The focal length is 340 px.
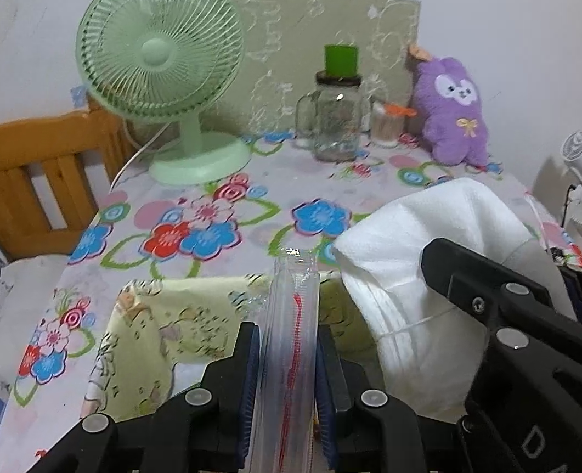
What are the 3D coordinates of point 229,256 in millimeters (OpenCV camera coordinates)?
(-68, 22, 367)

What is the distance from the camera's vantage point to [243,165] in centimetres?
53.4

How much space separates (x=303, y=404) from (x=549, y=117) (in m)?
0.94

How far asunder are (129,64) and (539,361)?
17.01 inches

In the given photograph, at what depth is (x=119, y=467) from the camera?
5.7cm

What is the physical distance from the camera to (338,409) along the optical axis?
0.229ft

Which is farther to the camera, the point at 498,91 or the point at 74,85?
the point at 498,91

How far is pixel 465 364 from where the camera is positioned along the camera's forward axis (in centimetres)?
10.8

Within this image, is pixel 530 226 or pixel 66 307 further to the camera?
pixel 530 226

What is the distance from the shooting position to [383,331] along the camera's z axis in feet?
0.41

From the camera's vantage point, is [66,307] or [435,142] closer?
[66,307]

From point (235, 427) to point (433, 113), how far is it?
0.60 metres

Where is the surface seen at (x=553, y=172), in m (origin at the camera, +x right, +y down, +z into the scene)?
(0.759, -0.191, 0.745)

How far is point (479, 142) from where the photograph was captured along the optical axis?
524 mm

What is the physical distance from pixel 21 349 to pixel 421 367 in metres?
0.48

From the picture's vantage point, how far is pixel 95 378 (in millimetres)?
143

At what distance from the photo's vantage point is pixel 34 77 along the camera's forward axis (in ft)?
1.59

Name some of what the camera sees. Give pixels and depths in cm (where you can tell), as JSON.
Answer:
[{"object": "yellow patterned box", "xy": [156, 329], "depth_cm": 21.4}, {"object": "clear plastic wrapper", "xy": [285, 373]}]
